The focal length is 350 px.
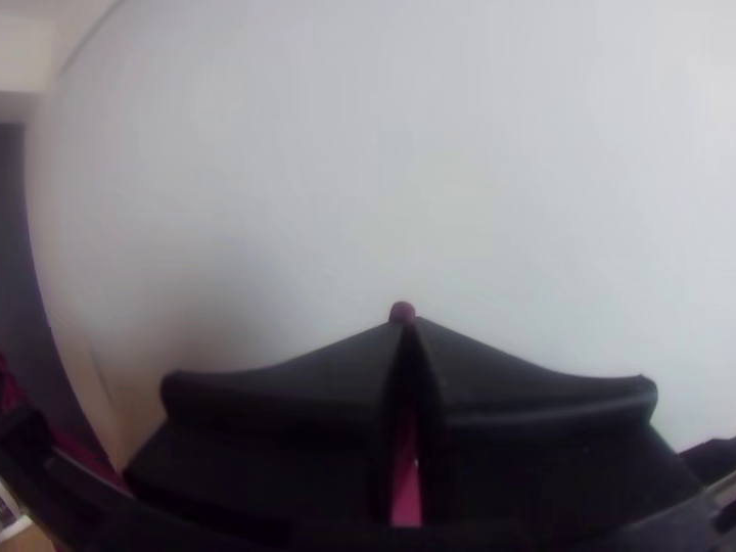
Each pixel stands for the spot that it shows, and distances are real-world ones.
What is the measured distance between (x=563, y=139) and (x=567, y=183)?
5.8cm

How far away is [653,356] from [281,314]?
1.931 feet

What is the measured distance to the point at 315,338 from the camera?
547 mm

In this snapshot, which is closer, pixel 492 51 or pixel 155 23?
pixel 492 51

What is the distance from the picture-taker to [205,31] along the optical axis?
1.590ft

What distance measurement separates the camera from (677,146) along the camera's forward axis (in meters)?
0.31

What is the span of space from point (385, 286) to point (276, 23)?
0.45 metres

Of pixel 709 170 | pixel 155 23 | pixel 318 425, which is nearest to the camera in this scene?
pixel 318 425

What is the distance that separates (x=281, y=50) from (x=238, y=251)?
12.97 inches

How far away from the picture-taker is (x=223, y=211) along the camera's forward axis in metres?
0.55

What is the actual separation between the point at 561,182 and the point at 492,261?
0.14 meters

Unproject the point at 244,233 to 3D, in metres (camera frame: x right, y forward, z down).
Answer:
(-0.200, 0.542, -0.064)

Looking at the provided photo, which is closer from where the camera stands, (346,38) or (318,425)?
(318,425)

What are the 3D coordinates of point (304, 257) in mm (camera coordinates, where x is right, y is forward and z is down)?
(-95, 518, -27)

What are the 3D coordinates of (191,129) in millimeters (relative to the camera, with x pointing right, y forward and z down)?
(-326, 536, -249)

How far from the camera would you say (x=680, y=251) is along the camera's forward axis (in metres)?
0.34

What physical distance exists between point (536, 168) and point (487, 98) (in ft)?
0.36

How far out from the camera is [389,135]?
0.44 m

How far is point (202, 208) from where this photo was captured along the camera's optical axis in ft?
1.84

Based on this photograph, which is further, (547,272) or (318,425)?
(547,272)

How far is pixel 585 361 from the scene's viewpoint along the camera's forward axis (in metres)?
0.43

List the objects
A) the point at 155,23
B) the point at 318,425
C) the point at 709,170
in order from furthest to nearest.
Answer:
the point at 155,23
the point at 709,170
the point at 318,425

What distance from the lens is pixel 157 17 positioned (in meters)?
0.52
